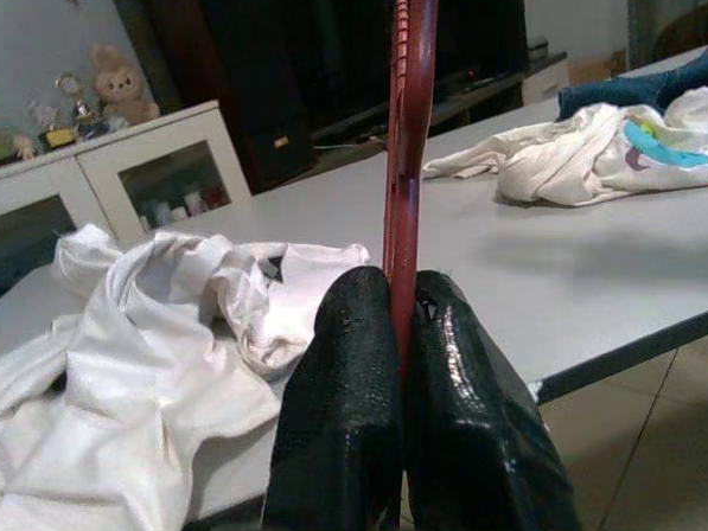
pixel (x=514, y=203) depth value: 51.9 centimetres.
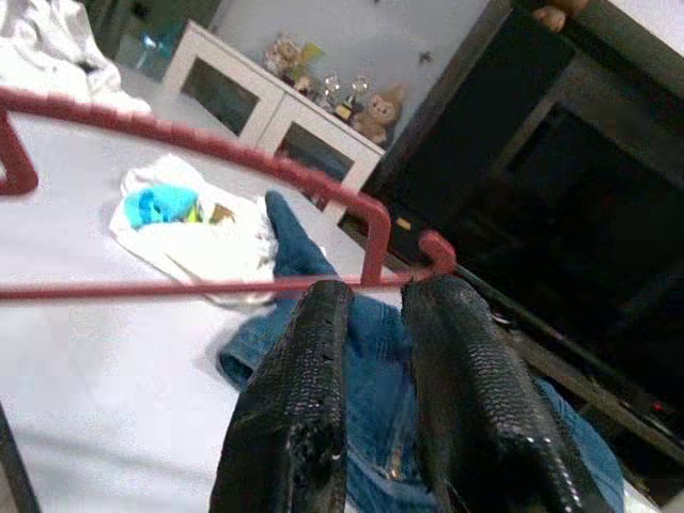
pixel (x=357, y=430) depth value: 35.1 centimetres.
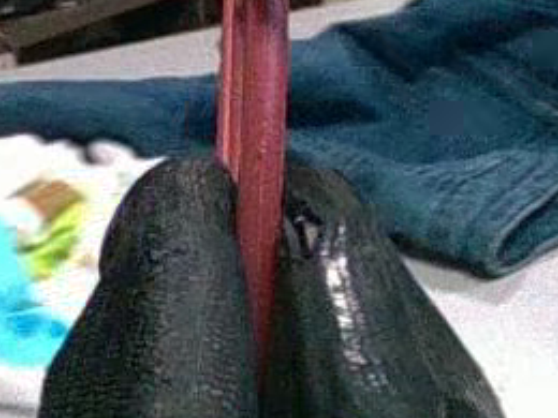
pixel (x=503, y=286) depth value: 39.3 centimetres.
